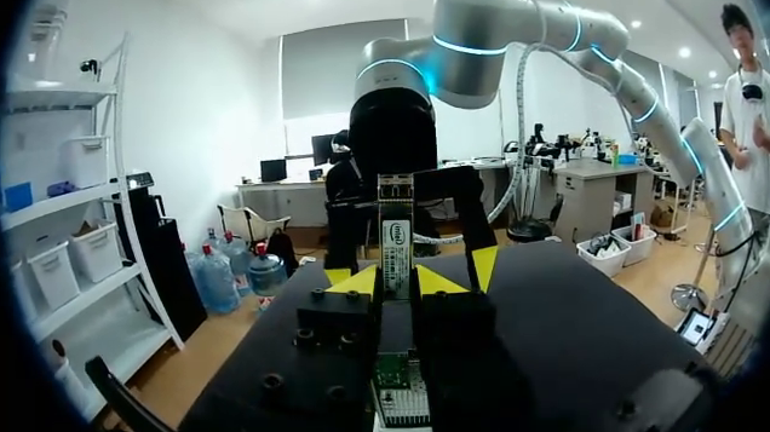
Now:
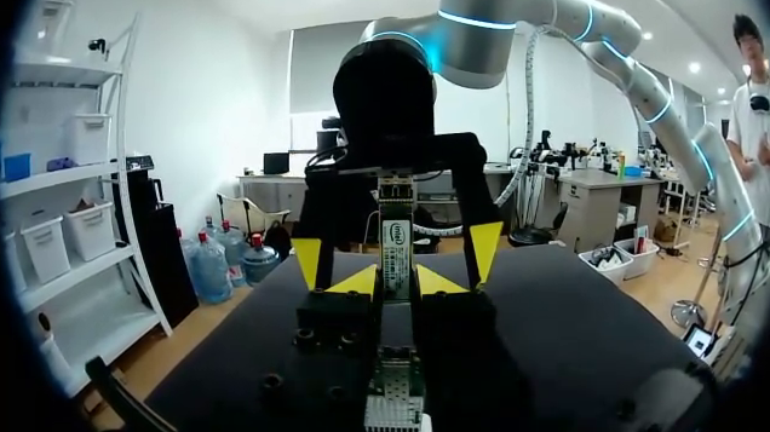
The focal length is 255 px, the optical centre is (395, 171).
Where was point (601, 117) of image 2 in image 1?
[592, 108]
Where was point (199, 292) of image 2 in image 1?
[207, 304]
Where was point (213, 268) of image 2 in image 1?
[219, 279]
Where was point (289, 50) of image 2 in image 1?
[279, 56]
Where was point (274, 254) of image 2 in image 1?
[278, 262]
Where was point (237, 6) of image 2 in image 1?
[226, 16]
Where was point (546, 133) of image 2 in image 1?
[539, 126]
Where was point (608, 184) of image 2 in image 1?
[602, 174]
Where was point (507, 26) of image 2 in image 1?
[499, 50]
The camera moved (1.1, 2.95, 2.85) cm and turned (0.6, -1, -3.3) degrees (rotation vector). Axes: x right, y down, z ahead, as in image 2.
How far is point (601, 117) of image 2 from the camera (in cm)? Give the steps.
Same point in image 1: (592, 108)
Lens distortion: too large to triangulate
Depth by eye: about 251.0 cm
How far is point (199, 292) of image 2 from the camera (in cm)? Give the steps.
Same point in image 1: (207, 304)
Lens distortion: too large to triangulate
Depth by eye: about 122.3 cm
